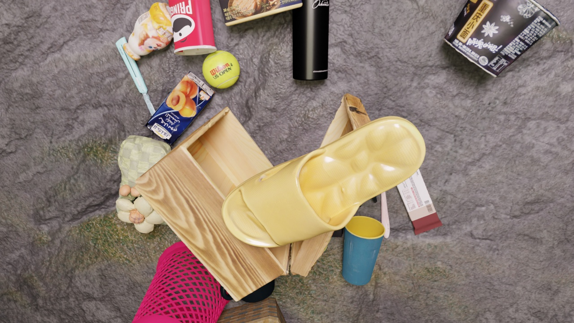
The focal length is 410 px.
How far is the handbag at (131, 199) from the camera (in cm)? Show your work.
Edges: (148, 137), (140, 232)
Physical span ≈ 18.3 cm
Span in pixels = √((148 - 140)² + (232 - 137)²) = 95 px
Depth = focal length · physical span / span in pixels = 410 · 18.3 / 95 = 79.0 cm
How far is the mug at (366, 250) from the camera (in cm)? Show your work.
Edges: (369, 216), (348, 283)
Physical span ≈ 13.7 cm
Span in pixels = √((369 - 348)² + (283 - 216)²) = 70 px
Depth = focal length · physical span / span in pixels = 410 · 13.7 / 70 = 80.2 cm
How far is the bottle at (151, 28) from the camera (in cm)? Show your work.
Edges: (123, 49), (168, 7)
Physical span ≈ 10.7 cm
Span in pixels = √((168 - 123)² + (49 - 7)²) = 62 px
Depth = focal length · physical span / span in pixels = 410 · 10.7 / 62 = 70.8 cm
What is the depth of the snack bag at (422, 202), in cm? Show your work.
Edges: (408, 178), (429, 230)
Physical span ≈ 10.8 cm
Span in pixels = √((429 - 408)² + (230 - 178)²) = 56 px
Depth = focal length · physical span / span in pixels = 410 · 10.8 / 56 = 79.1 cm
